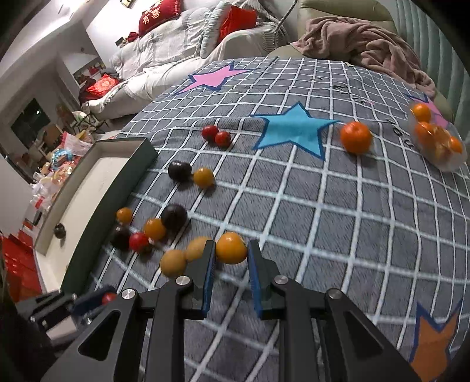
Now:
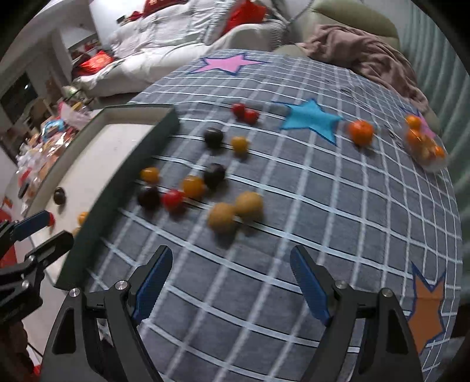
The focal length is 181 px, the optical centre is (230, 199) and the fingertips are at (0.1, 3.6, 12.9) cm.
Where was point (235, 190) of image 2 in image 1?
[195, 232]
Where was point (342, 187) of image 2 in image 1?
[325, 217]
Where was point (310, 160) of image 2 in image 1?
[286, 185]
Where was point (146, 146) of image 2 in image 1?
[118, 187]
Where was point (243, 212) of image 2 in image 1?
[191, 259]
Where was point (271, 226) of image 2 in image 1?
[229, 273]
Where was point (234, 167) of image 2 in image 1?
[199, 203]
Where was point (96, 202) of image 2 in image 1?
[78, 245]
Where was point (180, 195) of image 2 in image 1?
[145, 237]
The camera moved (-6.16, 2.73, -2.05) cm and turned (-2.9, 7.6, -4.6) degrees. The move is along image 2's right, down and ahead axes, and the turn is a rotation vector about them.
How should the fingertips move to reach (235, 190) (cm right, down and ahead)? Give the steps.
Same point in image 1: (195, 232)
Lens distortion: small
With the camera's turn undone = (195, 232) rotated by (2.9, -7.6, 4.6) degrees = (167, 220)
Parallax in x = 167 - 235 = -68 px
Pixels from centre = 167 - 230 = -63 px
Depth = (focal length · move right - pixels from centre · move ahead) / parallax = (181 · (-6.16) - (-63) · (-2.05)) / (-68) = (-1114.96 - 129.15) / (-68) = -1244.11 / (-68) = 18.3 cm
Right of the camera = (x - centre x) · depth / focal length = (235 - 230) · 18.3 / 181 = 0.5 cm
Down from the camera = (y - centre y) · depth / focal length = (190 - 199) · 18.3 / 181 = -0.9 cm
From the fingertips = (right, down, depth) - fingertips = (0.5, -0.9, 18.3) - (0.1, 3.6, 12.9) = (0.4, -4.5, 5.4) cm
Between the fingers? no
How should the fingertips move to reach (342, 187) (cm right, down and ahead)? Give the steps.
Same point in image 1: (325, 217)
Lens distortion: too large to triangulate
Depth ≈ 17.3 cm
Right of the camera ≈ 12.4 cm
Down from the camera ≈ -1.4 cm
From the fingertips = (right, down, depth) - fingertips = (12.4, -1.4, 17.3) - (0.1, 3.6, 12.9) = (12.3, -5.0, 4.4) cm
Between the fingers? no
